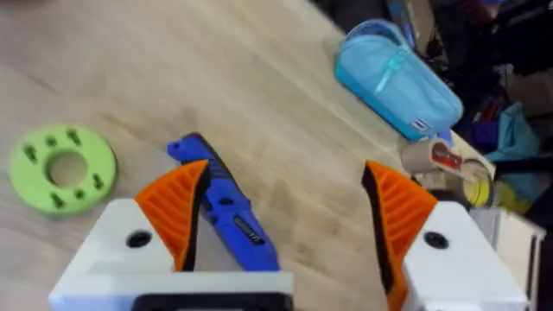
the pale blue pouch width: 107 mm
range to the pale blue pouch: 478 mm
